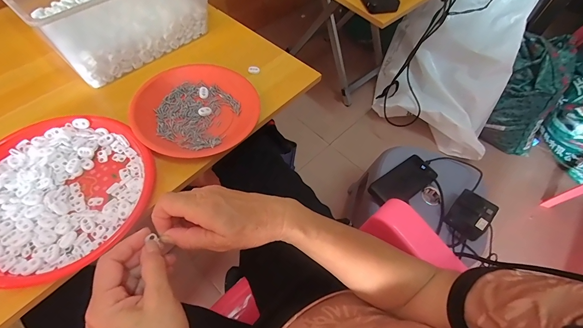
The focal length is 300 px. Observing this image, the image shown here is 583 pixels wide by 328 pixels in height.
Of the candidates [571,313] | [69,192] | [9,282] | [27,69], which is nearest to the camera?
[571,313]

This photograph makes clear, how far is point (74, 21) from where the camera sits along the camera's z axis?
54.7 centimetres

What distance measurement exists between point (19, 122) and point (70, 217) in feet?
0.860

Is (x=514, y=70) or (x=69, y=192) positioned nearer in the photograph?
(x=69, y=192)

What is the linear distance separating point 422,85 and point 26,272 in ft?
3.659

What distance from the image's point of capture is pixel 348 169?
3.466ft

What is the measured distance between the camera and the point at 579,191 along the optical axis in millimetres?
842

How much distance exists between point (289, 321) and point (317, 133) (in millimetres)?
813

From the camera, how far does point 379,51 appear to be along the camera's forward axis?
116.7 cm

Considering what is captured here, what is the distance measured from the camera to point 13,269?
0.345 m

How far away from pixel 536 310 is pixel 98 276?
358 millimetres

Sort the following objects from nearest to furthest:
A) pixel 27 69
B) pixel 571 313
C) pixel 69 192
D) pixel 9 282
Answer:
1. pixel 571 313
2. pixel 9 282
3. pixel 69 192
4. pixel 27 69

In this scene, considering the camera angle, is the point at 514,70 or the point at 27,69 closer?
the point at 27,69

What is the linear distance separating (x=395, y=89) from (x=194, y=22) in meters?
0.729

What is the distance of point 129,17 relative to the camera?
0.555 metres

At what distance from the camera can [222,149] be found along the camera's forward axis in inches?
17.78

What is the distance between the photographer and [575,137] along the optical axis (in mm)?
940

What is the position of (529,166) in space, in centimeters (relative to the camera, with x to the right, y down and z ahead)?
(83.1, 0.7, 104.3)

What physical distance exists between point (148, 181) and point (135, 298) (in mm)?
191

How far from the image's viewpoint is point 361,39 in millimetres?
1383

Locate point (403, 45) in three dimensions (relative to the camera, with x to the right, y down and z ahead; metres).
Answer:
(0.417, -0.445, 1.118)

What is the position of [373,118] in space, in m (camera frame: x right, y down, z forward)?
(0.313, -0.175, 1.140)

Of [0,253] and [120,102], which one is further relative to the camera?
[120,102]
